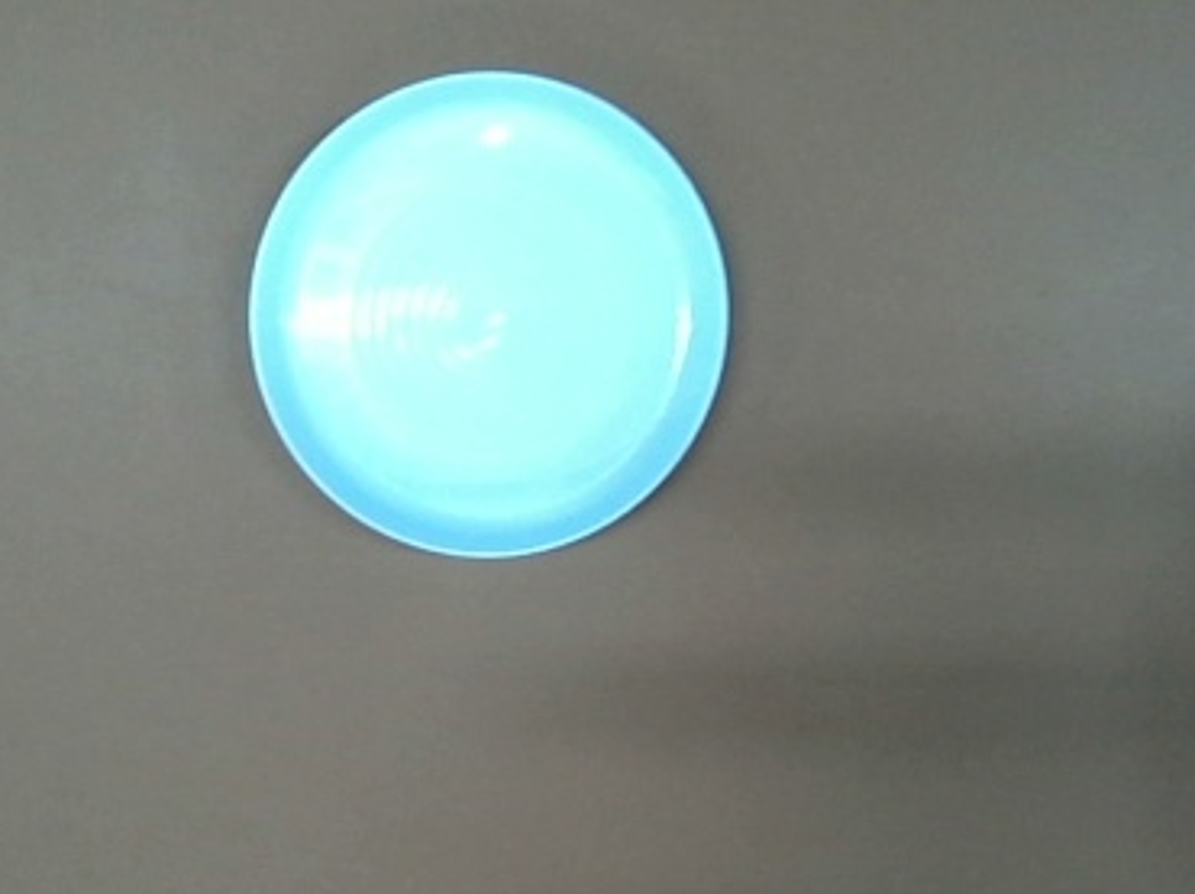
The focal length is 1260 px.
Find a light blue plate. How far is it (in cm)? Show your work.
Pixel: (492, 272)
Opposite edges: (319, 484), (657, 146)
Span in pixels = √((657 − 319)² + (484 − 146)²) = 478 px
Physical span ≈ 18.4 cm
Depth = focal length × physical span / span in pixels = 1260 × 18.4 / 478 = 48.5 cm
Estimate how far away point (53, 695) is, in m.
0.539
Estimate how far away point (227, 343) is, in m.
0.511
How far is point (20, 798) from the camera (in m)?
0.547
